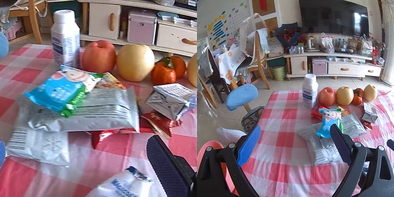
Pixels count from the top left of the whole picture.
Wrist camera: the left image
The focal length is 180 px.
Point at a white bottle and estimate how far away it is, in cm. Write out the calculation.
Position in the image: (65, 38)
Edge pixels: (51, 38), (80, 37)
Span in the image = √((80 - 51)² + (38 - 37)²) = 29 px
Physical span ≈ 5.9 cm
Distance = focal length × physical span / span in the image = 180 × 5.9 / 29 = 36.6 cm
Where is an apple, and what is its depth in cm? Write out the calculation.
Position in the image: (99, 56)
Edge pixels: (80, 55), (116, 57)
Span in the image = √((116 - 80)² + (57 - 55)²) = 36 px
Physical span ≈ 7.5 cm
Distance = focal length × physical span / span in the image = 180 × 7.5 / 36 = 37.5 cm
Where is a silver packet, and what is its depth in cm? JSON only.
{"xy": [87, 114], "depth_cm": 21.8}
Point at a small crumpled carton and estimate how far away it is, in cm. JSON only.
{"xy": [172, 99], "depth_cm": 21.7}
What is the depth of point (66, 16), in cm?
32.8
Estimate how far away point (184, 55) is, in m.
1.295
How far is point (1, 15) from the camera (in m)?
1.302
